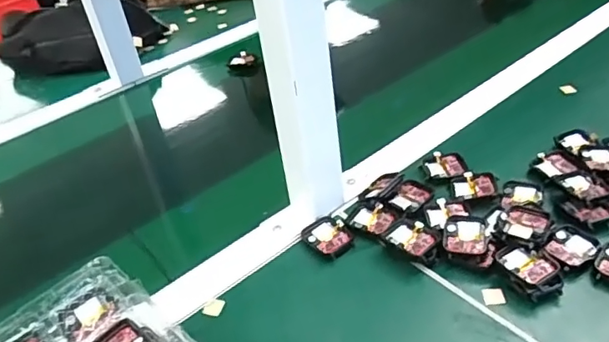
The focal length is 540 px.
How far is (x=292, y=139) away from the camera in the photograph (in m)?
0.486

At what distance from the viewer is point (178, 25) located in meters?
0.982

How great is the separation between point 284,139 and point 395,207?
12.5 centimetres

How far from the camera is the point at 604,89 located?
2.121 feet

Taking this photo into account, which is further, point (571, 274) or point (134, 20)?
point (134, 20)

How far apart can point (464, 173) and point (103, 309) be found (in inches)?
13.96

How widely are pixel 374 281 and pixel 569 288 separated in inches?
6.03

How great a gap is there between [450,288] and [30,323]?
318mm

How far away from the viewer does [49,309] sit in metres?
0.381

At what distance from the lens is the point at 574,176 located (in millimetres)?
507

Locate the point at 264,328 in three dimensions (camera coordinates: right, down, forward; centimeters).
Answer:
(-3.2, 12.8, 43.9)

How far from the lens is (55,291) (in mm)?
389

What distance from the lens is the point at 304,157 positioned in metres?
0.488

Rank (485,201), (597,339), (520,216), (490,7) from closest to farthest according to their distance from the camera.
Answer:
(597,339)
(520,216)
(485,201)
(490,7)

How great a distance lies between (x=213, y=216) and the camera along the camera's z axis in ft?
1.974

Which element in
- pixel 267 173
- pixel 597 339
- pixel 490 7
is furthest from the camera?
pixel 490 7

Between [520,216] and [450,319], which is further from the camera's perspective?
[520,216]

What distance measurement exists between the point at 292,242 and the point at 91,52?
523 mm

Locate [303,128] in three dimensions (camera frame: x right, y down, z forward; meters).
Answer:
(-0.001, -0.037, 0.462)

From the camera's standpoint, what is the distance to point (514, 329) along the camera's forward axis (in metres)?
0.407

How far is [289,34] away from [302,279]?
0.207m

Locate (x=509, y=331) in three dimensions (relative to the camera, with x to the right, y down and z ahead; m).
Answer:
(0.154, 0.121, 0.406)

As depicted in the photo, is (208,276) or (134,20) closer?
(208,276)
